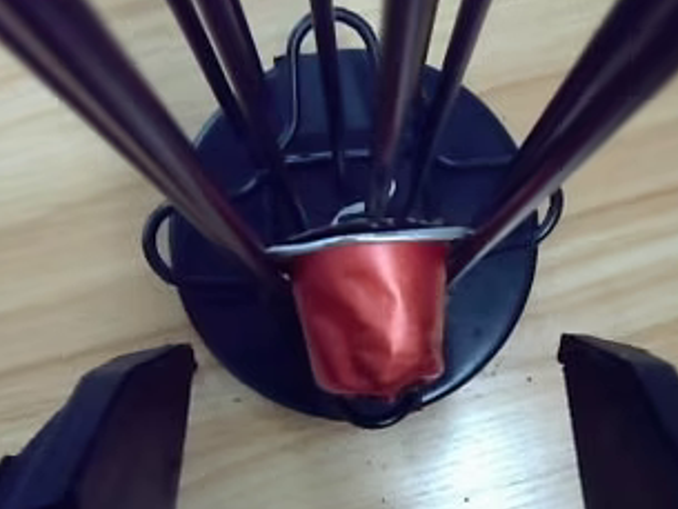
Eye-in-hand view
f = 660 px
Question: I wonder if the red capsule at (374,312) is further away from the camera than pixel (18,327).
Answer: no

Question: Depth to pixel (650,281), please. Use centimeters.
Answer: about 20.4 cm

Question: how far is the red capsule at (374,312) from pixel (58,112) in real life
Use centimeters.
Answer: about 15.5 cm

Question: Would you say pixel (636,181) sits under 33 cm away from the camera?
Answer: yes

